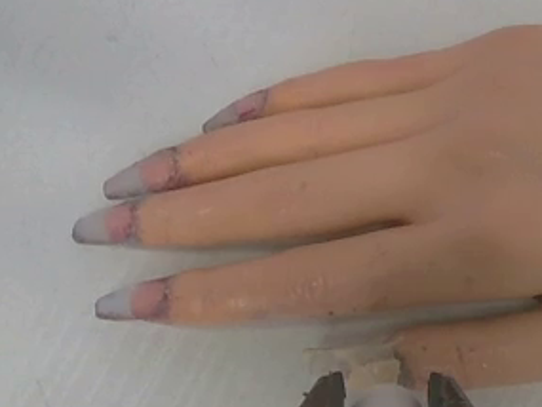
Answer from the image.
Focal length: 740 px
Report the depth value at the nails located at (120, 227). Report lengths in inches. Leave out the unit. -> 7.7
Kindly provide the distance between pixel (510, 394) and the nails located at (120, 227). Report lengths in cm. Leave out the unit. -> 10.6
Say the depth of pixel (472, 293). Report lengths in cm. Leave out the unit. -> 15.9
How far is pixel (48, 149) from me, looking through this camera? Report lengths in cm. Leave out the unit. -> 21.6
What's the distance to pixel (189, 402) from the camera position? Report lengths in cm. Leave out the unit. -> 18.7
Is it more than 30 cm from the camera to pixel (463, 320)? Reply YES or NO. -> NO
